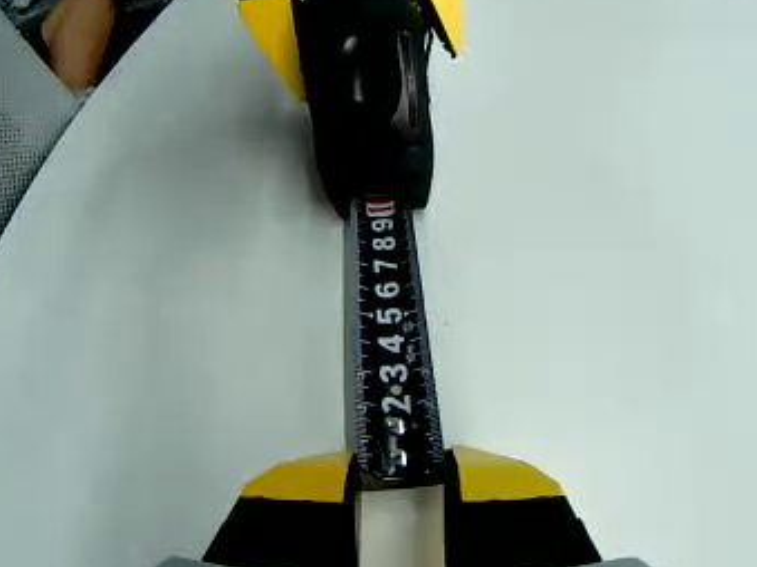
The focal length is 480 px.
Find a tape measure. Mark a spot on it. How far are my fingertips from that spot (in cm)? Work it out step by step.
Where the fingertips would meet: pixel (402, 446), depth ≈ 12.5 cm
Tape measure: pixel (394, 373), depth ≈ 12.5 cm
Ahead = object depth − fingertip depth = 12.5 − 12.5 = 0.0 cm
Right of the fingertips ≈ -0.2 cm
Down from the fingertips ≈ -2.3 cm
Total distance = √(ahead² + right² + down²) = √(0.0² + (-0.2)² + (-2.3)²) = 2.3 cm
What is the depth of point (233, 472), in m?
0.123
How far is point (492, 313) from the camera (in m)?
0.155
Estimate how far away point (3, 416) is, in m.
0.132
